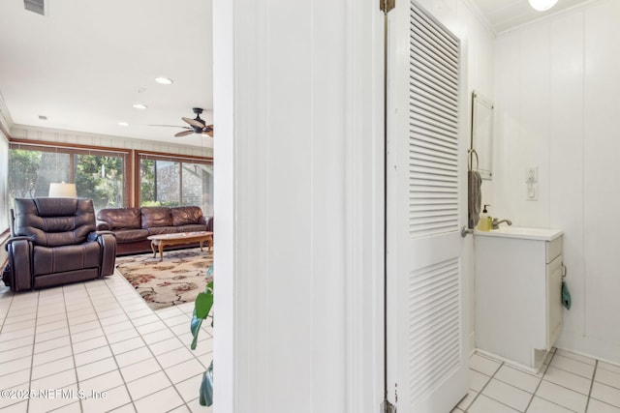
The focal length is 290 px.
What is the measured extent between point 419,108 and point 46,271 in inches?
173

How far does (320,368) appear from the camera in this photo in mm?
927

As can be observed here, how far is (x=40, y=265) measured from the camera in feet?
11.2

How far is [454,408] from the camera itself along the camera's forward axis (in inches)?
61.3

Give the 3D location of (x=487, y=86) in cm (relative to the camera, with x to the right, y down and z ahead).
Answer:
(146, -99, 239)

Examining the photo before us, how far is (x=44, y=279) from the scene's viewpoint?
3.46m

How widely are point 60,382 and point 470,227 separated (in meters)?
2.77

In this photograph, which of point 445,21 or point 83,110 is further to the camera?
point 83,110

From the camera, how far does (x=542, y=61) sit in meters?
2.27

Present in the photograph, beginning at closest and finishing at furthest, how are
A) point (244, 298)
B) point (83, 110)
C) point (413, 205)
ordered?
point (244, 298), point (413, 205), point (83, 110)

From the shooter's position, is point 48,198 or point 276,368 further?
point 48,198

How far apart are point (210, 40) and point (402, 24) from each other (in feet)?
7.04

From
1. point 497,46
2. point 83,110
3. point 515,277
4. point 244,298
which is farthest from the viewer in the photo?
point 83,110

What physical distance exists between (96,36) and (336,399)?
10.7ft

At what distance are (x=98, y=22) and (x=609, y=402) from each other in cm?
426

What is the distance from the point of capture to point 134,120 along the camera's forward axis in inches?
201

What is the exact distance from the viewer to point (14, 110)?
14.7 ft

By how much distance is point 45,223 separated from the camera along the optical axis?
3.85 metres

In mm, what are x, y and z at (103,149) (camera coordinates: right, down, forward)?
(-4355, -1204, 6121)

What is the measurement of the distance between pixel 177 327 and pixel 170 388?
851 mm

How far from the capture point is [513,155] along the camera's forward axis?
241 centimetres

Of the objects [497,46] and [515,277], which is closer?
[515,277]

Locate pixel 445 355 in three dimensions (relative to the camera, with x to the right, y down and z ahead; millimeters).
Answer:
(669, 739, 1439)
